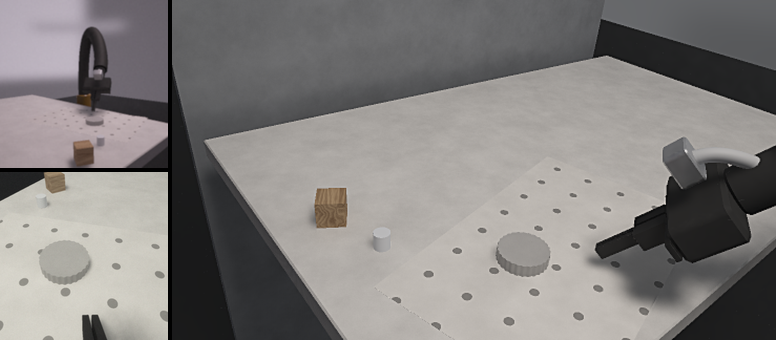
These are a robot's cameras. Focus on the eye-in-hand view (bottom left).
Which of the cube @ (55, 181) and the cap @ (64, 262) is at the greater distance from the camera?
cube
the depth at the point at (20, 270)? In mm, please. Leave out the unit.
176
The cap @ (64, 262) is how far from the cube @ (55, 181)? In mm, please. Leave out the unit.
221
Checking: how far is the point at (161, 239) from my camera right now? In mm, please. Leave out the unit.
226
